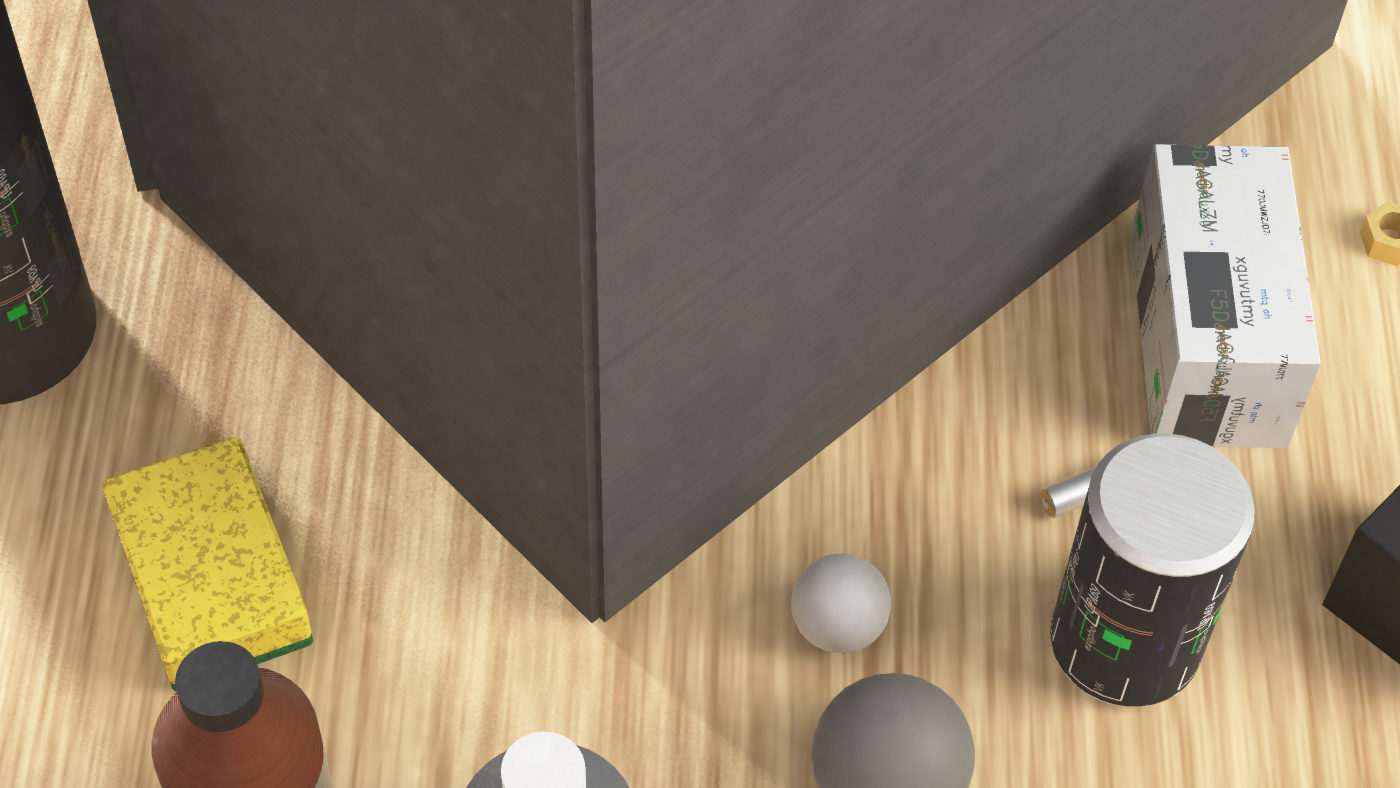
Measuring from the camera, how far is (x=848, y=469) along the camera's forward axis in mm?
1165

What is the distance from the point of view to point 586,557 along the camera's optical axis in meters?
1.074

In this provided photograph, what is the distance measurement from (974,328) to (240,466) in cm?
34.7

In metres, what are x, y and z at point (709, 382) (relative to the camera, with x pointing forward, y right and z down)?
(1.034, 0.004, -0.005)

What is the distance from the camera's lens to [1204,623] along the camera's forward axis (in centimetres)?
104.8

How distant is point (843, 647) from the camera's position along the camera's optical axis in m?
1.091

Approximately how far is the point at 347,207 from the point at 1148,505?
0.345 meters

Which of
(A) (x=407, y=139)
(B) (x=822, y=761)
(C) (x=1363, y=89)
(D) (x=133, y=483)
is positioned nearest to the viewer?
(A) (x=407, y=139)

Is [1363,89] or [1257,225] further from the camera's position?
[1363,89]

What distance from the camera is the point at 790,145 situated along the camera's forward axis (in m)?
0.948

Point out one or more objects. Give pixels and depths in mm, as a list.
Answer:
- can [1150, 568]: 1003 mm
- ball [841, 603]: 1081 mm

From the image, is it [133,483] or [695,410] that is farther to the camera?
[133,483]

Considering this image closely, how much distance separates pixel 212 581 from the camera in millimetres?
1092

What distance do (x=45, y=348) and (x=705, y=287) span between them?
1.150 feet

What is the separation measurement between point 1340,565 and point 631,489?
0.309 meters

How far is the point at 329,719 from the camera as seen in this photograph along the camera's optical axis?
3.578 ft

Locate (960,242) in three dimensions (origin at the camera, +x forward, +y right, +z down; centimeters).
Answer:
(112.7, 11.4, -6.7)

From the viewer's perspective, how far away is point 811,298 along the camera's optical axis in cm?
105.2
